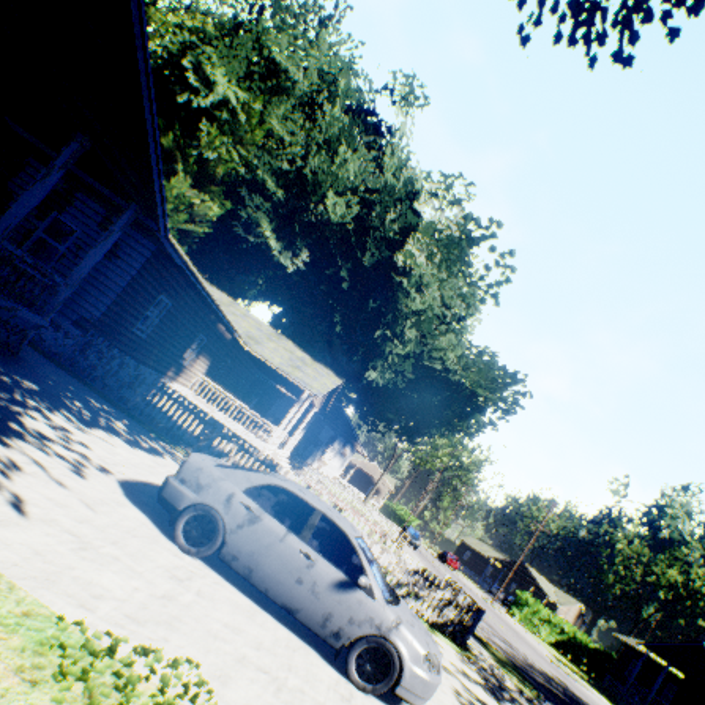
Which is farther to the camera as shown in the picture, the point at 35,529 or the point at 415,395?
the point at 415,395

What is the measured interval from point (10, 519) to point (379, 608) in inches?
173

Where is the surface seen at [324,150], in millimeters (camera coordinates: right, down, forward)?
(-1727, -12798, 34698)

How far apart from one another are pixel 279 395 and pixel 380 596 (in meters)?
32.8

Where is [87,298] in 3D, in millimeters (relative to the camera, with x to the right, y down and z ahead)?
(-7869, -1484, 15749)

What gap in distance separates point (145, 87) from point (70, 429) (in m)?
6.38

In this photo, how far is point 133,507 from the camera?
736 cm

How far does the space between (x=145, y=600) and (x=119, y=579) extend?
35cm

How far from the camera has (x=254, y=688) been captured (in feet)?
15.1

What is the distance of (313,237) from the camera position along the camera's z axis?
30956mm

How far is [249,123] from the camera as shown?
31.0 m

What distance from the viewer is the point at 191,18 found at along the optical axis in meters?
30.9

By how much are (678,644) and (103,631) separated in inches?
1607

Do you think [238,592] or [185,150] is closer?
[238,592]

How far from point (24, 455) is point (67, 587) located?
9.83 feet

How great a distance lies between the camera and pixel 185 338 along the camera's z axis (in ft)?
71.3

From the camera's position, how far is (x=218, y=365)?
89.6 feet

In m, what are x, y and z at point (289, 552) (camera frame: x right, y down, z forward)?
(-0.86, 2.79, 6.72)

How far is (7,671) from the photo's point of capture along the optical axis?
9.89ft

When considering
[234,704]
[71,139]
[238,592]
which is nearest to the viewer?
[234,704]

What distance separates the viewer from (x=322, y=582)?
6.56 metres

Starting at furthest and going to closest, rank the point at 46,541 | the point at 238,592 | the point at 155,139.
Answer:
the point at 155,139, the point at 238,592, the point at 46,541

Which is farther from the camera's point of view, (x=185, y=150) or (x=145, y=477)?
(x=185, y=150)
